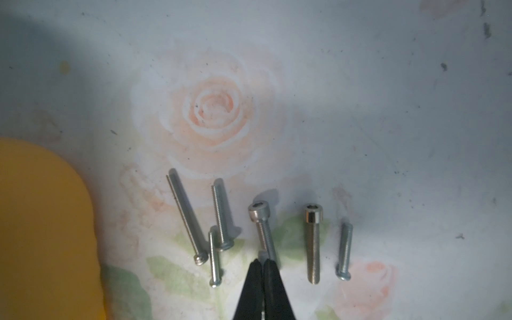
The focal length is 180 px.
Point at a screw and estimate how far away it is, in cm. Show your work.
Position in the image: (313, 211)
Endpoints: (313, 203), (313, 284)
Size in the image = 284 - 203 = 81 px
Actual size ≈ 5.2 cm
Depth = focal length · actual size / size in the image = 180 · 5.2 / 81 = 11.6 cm
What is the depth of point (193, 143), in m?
0.113
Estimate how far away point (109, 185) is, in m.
0.113
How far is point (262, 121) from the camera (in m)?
0.113
